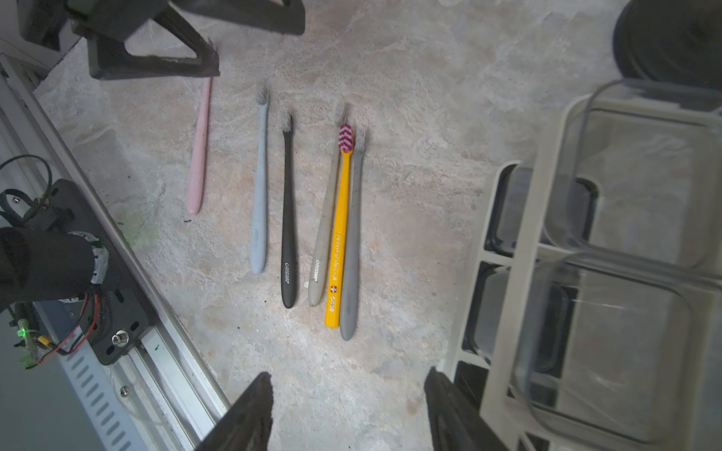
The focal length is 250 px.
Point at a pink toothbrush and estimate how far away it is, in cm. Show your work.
Position in the image: (194, 196)
Edge pixels: (193, 214), (202, 93)
Size in pixels = √((202 - 193)² + (214 - 93)²) = 121 px
True size ≈ 13.3 cm
Distance = focal length · true size / size in pixels = 250 · 13.3 / 121 = 27.5 cm
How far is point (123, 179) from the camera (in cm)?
29.8
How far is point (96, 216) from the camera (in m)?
0.293
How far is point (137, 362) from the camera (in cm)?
26.5
